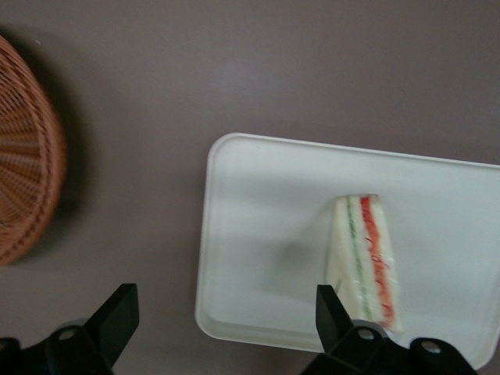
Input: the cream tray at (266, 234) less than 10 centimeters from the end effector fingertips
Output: No
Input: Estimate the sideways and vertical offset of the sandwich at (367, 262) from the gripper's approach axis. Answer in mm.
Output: To line the gripper up with the sandwich at (367, 262) in its own frame, it should move 128 millimeters to the right and 42 millimeters down.
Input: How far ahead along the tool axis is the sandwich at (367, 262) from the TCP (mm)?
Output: 133 millimeters along the approach axis.
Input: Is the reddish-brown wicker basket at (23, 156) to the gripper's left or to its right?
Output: My answer: left.
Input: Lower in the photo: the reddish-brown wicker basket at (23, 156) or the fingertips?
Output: In the photo, the fingertips appear lower than the reddish-brown wicker basket at (23, 156).
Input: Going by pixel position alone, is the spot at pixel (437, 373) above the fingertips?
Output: No.
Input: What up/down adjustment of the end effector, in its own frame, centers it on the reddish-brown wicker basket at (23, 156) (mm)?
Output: Move 61 millimeters up.
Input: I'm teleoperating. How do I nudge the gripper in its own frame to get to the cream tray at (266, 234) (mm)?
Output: Go 30 millimeters to the right, 34 millimeters down and 201 millimeters forward.
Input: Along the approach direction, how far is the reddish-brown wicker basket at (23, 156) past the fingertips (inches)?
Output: I'd say 8 inches.
